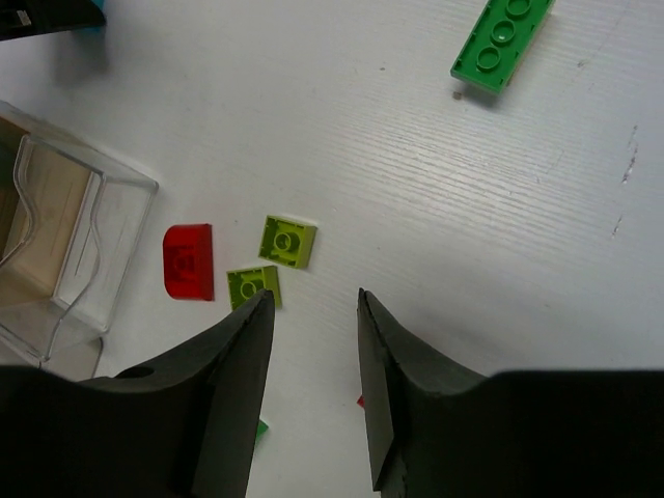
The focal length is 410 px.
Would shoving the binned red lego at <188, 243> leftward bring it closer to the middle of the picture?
No
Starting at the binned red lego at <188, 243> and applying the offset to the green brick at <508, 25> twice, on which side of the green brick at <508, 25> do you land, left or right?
Right
